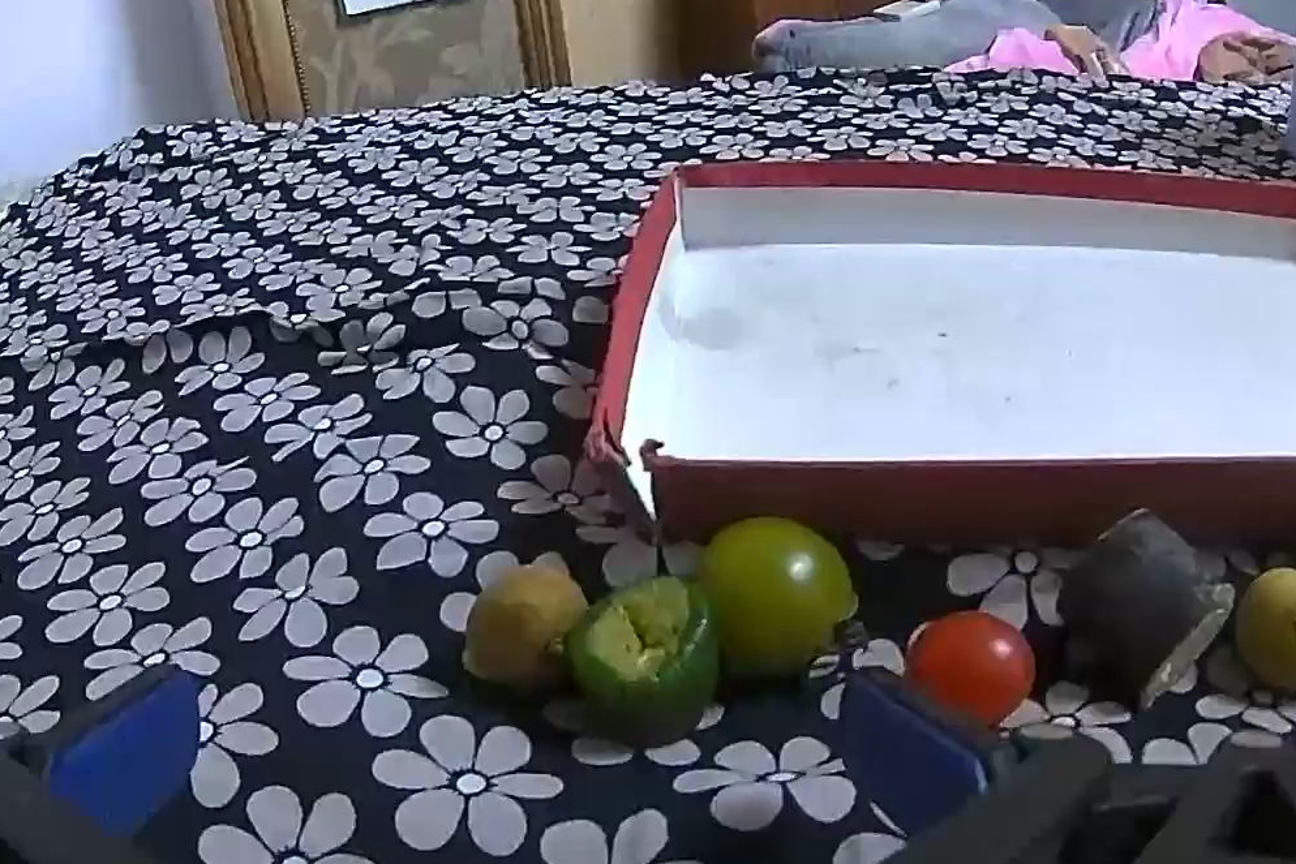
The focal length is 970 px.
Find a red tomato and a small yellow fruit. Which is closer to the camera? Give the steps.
Red tomato: at (966, 662), depth ~ 17.6 cm
Small yellow fruit: at (518, 627), depth ~ 20.2 cm
Compare the depths: 17.6 < 20.2
Answer: red tomato
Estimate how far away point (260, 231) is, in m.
0.507
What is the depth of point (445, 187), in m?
0.525
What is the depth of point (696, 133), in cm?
53.4
